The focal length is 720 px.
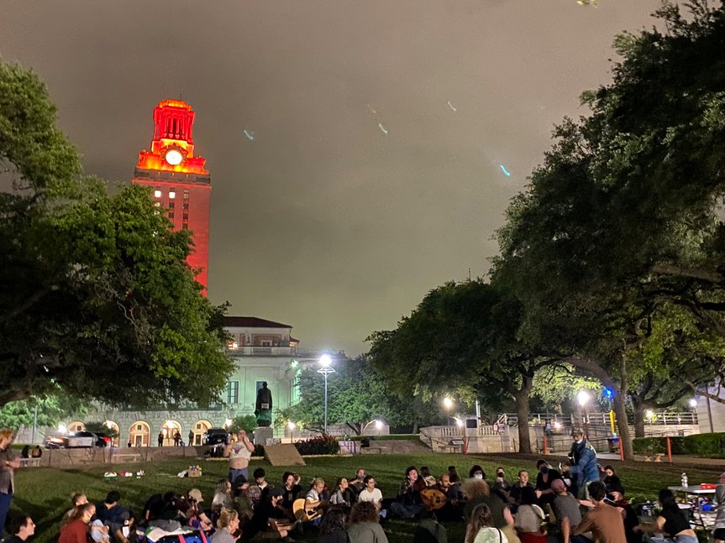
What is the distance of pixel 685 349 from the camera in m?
38.1

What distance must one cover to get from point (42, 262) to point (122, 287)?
10.2 ft

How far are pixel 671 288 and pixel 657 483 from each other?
671 centimetres

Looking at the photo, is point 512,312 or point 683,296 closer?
point 683,296

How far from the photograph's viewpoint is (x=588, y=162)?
2082 cm

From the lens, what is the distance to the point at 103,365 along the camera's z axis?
32117 mm

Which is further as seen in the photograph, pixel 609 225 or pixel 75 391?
pixel 75 391

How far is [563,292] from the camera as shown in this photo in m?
21.8

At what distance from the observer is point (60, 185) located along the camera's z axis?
2667 cm

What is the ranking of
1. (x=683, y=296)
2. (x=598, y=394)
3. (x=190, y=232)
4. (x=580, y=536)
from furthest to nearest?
(x=598, y=394)
(x=190, y=232)
(x=683, y=296)
(x=580, y=536)

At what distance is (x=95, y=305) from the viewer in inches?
1102

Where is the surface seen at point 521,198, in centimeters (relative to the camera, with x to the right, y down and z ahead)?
(735, -338, 3264)

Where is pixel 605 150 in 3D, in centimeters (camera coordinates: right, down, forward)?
(681, -339, 1965)

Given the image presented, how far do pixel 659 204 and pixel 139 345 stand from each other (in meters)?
20.0

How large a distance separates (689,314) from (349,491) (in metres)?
18.3

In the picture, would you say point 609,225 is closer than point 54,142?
Yes

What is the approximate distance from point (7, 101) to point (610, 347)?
26195mm

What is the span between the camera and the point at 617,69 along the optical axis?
20.2 metres

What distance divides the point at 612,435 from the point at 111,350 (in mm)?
35533

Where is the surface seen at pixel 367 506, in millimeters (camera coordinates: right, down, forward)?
(85, 3501, 10718)

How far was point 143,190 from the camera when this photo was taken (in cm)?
2937

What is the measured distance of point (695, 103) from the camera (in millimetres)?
16833

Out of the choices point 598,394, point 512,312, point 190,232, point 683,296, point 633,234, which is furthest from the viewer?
point 598,394
